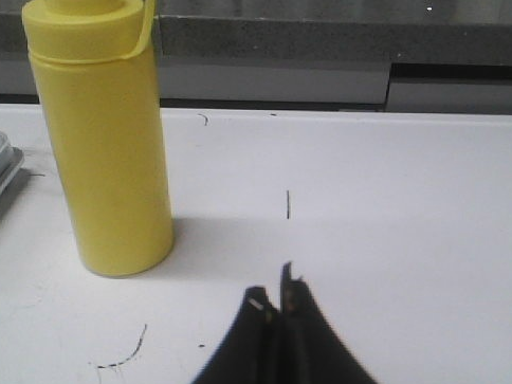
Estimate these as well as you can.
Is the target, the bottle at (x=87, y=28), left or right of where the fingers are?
left

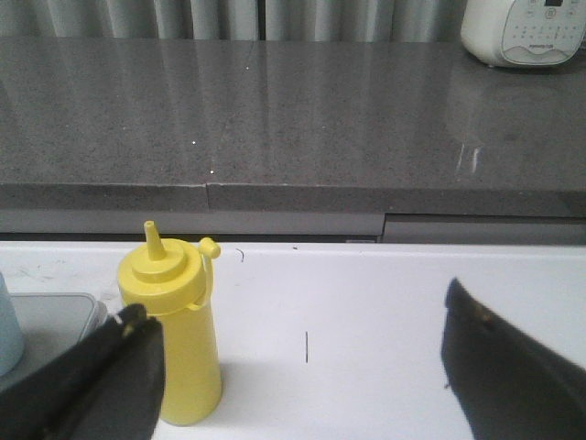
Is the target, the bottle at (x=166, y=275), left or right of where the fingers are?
left

